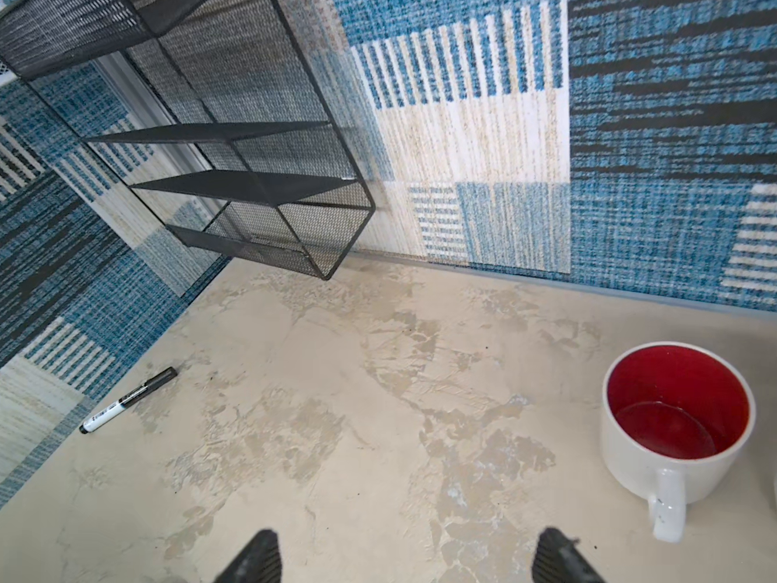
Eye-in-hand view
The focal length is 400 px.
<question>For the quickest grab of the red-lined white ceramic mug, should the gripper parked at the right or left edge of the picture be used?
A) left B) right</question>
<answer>B</answer>
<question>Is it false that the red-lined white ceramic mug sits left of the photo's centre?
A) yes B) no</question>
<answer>A</answer>
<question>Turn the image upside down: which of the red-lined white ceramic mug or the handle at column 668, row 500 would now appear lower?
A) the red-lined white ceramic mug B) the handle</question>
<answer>A</answer>
